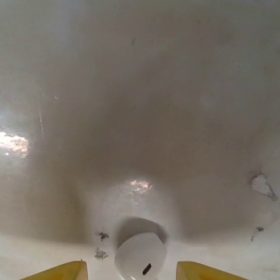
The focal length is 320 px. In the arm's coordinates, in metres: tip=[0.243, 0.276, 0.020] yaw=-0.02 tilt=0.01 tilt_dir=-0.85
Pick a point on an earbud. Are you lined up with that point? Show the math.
Earbud: at (140, 260)
Where the gripper would land: (132, 275)
Gap right in the image ≈ 0.003 m
Gap up in the image ≈ 0.004 m
Image right, in the arm's axes = (cos(yaw), sin(yaw)) = (cos(-0.02), sin(-0.02)) = (1.000, -0.020)
Image up, in the arm's axes = (-sin(yaw), cos(yaw)) = (0.020, 1.000)
Move = gap right × image right + gap up × image up = 0.003 × (1.000, -0.020) + 0.004 × (0.020, 1.000) = (0.003, 0.004) m
New position = tip + move = (0.243, 0.276) + (0.003, 0.004) = (0.246, 0.280) m
Distance to move = √(0.003² + 0.004²) = 0.005 m
Lined up (within 0.02 m)? 0.005 < 0.02, so yes
